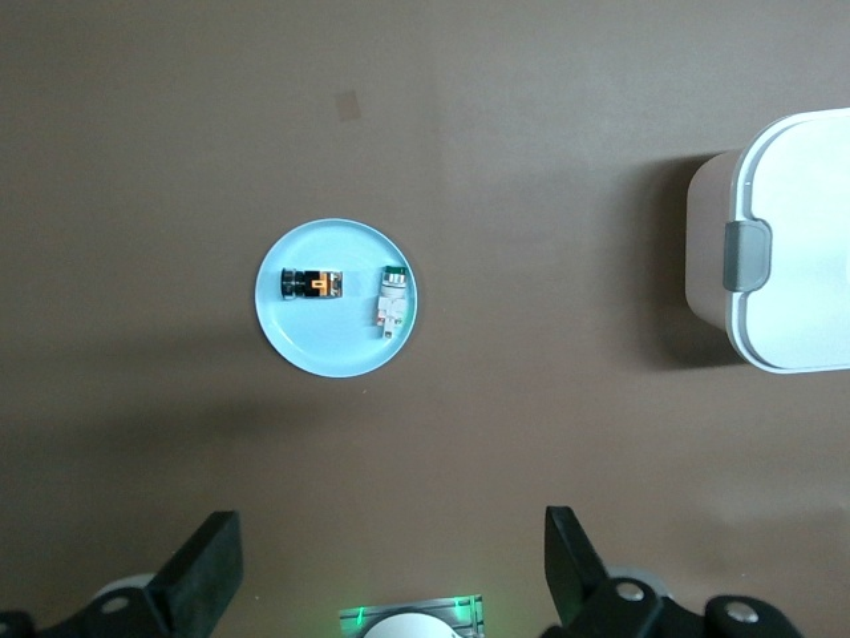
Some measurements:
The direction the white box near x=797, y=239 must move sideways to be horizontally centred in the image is left.
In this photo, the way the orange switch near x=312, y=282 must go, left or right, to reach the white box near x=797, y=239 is right.
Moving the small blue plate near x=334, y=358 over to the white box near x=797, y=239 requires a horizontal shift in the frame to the right.
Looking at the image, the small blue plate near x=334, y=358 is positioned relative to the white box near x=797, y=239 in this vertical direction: down.
